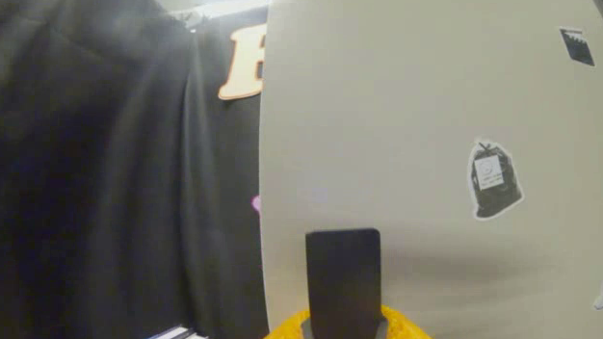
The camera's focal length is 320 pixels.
Which is the more distant of point (x=212, y=87) and point (x=142, y=327)?

Point (x=212, y=87)

depth from camera for point (x=236, y=197)
Answer in cm.

86.8 centimeters

Estimate the distance that separates point (x=153, y=91) and point (x=236, y=197). Answer in cm.

44.4 centimeters

How far does point (x=228, y=235) lie from the point of view of this shot (cm)?

85.7 centimeters

